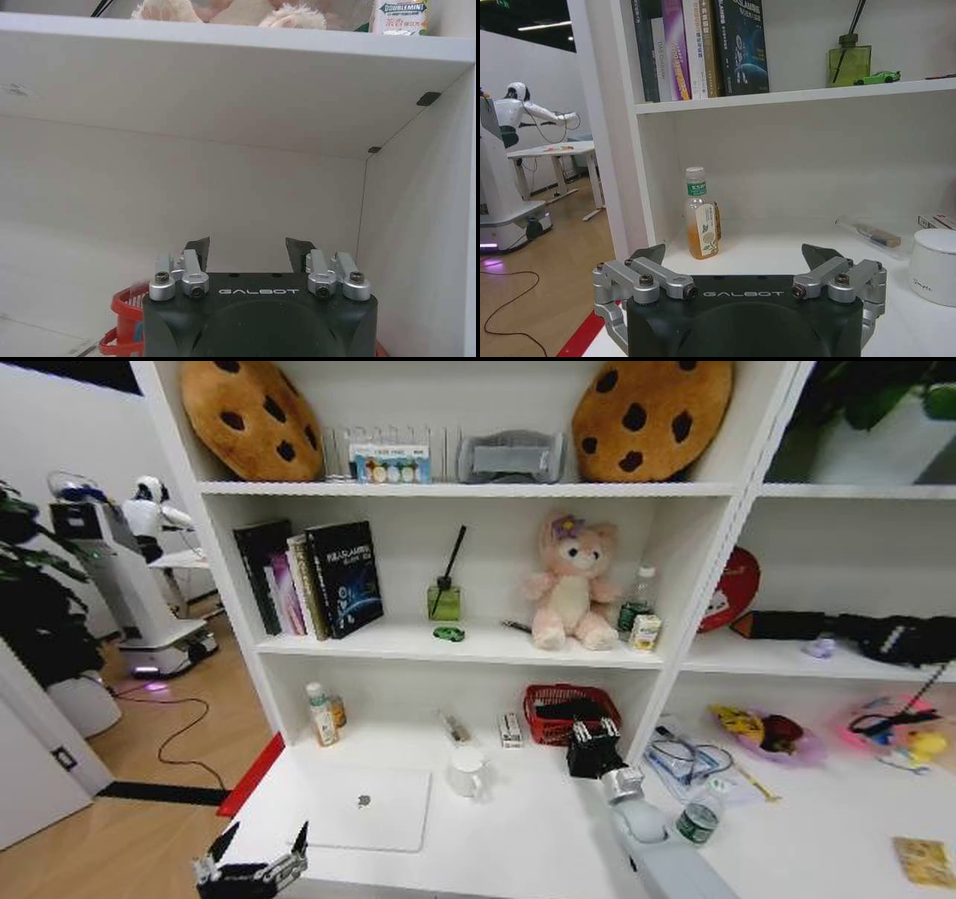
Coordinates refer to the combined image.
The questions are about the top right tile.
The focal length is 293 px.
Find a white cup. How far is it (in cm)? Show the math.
Location: (935, 264)
Endpoints: (932, 228), (932, 302)
Apparent size = 302 - 228 = 74 px
Physical size ≈ 11.6 cm
Distance from the camera = focal length × physical size / apparent size = 293 × 11.6 / 74 = 45.9 cm
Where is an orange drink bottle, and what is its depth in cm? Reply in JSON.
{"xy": [701, 224], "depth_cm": 61.5}
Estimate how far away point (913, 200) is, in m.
0.745
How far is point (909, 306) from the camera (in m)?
0.450
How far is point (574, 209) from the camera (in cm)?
340.0
